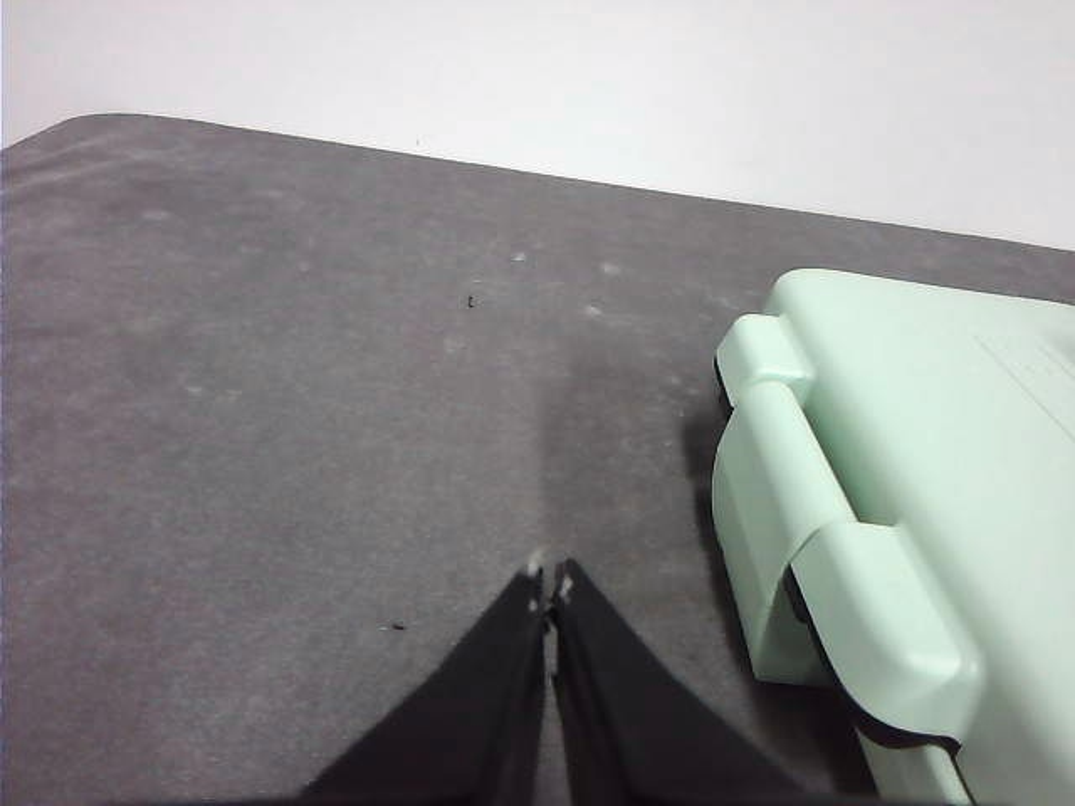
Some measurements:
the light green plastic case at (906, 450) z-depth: 22 cm
